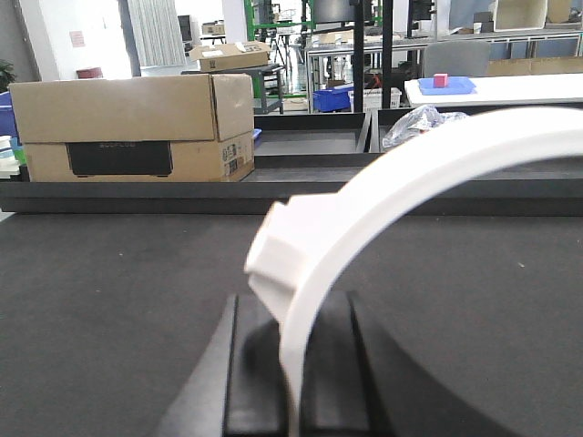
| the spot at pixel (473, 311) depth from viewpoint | 62.2 centimetres |
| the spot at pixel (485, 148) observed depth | 8.2 centimetres |
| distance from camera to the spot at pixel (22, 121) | 98.6 centimetres |
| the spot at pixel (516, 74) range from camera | 297.3 centimetres |
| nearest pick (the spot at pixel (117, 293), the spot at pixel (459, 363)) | The spot at pixel (459, 363) |
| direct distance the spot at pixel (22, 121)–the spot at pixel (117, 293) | 51.2 centimetres |
